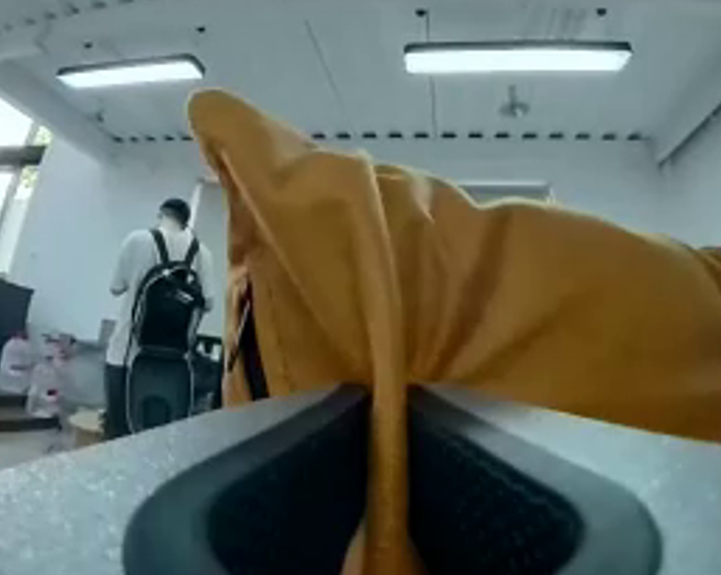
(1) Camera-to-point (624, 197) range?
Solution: About 10.9 ft
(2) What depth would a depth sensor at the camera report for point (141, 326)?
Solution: About 6.4 ft
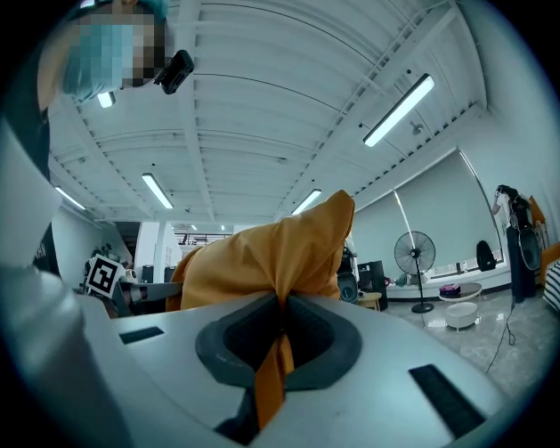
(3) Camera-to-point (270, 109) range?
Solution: About 4.4 ft
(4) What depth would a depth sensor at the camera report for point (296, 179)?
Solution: About 9.0 ft
